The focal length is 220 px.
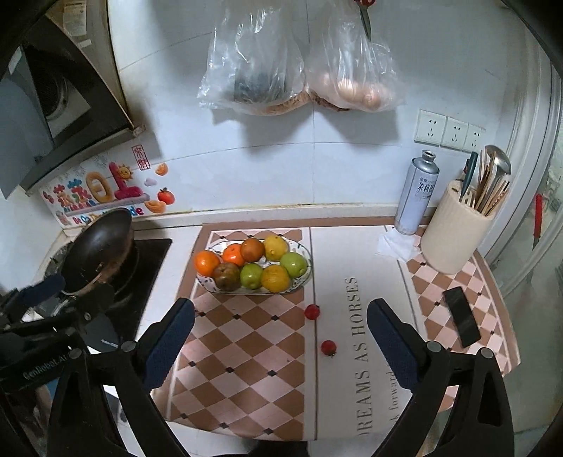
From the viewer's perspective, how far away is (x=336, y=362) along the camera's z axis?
36.0 cm

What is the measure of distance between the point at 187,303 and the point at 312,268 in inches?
17.36

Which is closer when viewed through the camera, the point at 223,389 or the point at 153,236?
the point at 223,389

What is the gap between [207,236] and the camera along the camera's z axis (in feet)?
2.071

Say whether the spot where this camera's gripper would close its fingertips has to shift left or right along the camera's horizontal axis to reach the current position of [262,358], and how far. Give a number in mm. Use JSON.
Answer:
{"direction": "left", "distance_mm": 36}

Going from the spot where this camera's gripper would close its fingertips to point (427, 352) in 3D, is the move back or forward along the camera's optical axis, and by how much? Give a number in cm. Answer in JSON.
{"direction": "back", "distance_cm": 6.8}

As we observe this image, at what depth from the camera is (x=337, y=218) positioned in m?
0.632

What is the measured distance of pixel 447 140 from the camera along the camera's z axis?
412 millimetres

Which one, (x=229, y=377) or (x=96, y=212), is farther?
(x=96, y=212)

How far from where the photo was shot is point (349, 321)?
1.367 feet

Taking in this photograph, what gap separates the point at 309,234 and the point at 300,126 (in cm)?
28.8

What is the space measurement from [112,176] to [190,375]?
0.630 meters

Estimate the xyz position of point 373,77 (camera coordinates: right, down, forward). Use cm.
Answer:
(16.2, -27.9, 27.2)

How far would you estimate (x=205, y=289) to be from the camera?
0.502 metres

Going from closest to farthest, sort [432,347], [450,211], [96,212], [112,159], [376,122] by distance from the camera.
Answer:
[432,347], [450,211], [376,122], [112,159], [96,212]

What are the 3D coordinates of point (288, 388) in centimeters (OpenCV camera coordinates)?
(1.5, 27.6, 33.4)

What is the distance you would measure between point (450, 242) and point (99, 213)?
45.83 inches

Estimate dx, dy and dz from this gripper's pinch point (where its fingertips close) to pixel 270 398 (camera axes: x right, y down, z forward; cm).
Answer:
(-1.8, 25.6, 19.4)

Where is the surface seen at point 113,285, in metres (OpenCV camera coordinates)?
(-0.424, 0.117, 0.426)

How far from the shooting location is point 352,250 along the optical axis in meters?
0.546

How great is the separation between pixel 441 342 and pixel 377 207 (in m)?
0.421

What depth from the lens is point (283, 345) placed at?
15.65 inches

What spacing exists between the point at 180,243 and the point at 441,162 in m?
0.818

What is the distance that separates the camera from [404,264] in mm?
498

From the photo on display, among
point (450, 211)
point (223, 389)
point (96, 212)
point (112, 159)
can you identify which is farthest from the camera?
point (96, 212)

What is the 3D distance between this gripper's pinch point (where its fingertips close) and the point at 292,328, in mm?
328

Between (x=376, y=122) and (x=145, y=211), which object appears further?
(x=145, y=211)
